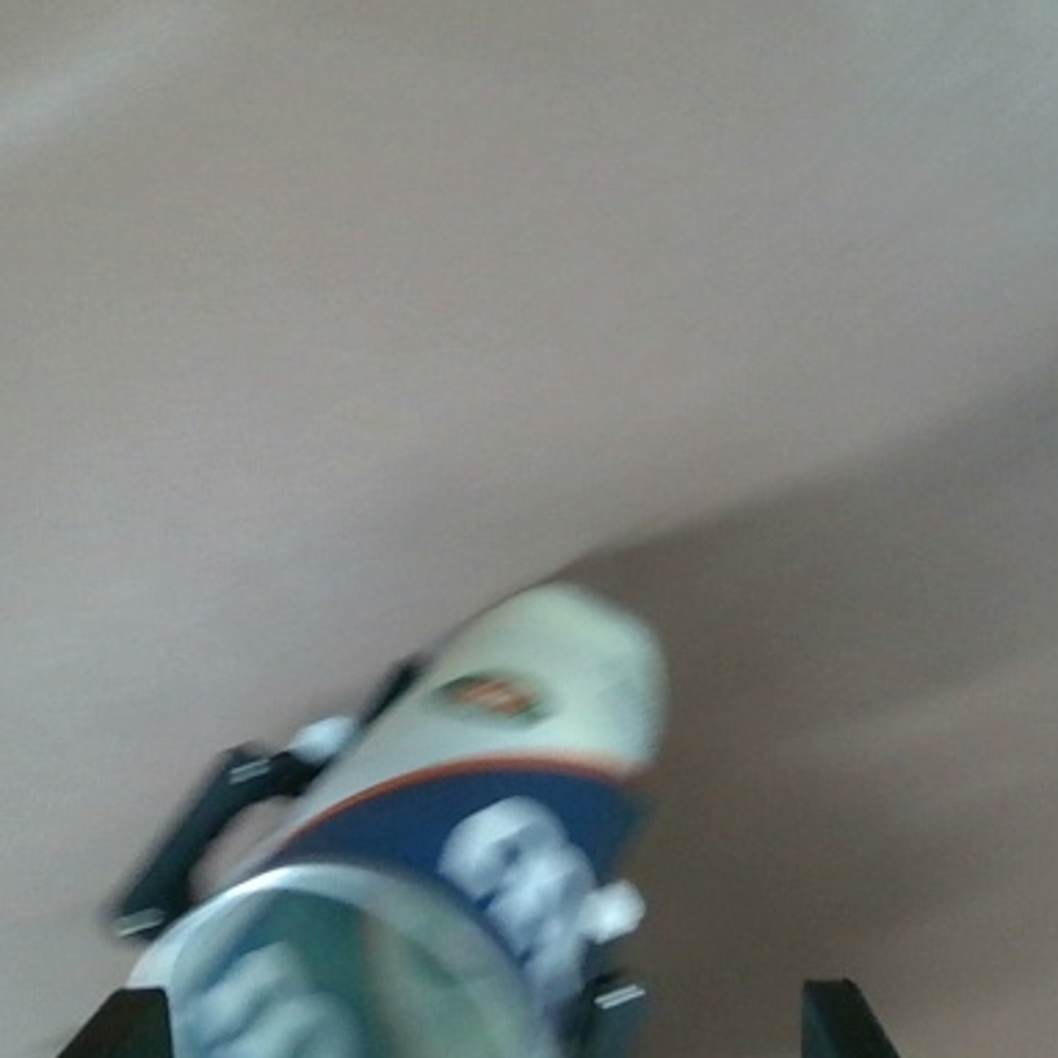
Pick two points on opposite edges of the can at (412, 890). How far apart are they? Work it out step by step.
True size ≈ 7.0 cm
Edges: (311, 791), (564, 1038)
Size in the image = √((564 − 311)² + (1038 − 791)²) = 354 px
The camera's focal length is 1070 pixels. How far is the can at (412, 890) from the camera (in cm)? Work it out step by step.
Distance from the camera = focal length × true size ÷ size in the image = 1070 × 7.0 ÷ 354 = 21.2 cm
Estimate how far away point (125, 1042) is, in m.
0.132
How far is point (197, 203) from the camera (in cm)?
35.4
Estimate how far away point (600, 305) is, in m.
0.344
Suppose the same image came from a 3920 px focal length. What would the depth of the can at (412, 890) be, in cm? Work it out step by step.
Distance from the camera = focal length × true size ÷ size in the image = 3920 × 7.0 ÷ 354 = 77.5 cm
